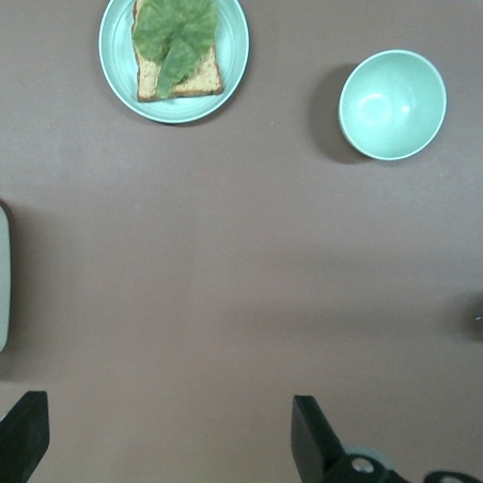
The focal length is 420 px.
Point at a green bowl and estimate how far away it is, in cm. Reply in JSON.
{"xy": [393, 98], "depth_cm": 56.1}
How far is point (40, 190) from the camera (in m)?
0.604
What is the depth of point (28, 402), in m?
0.139
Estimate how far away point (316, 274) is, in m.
0.616
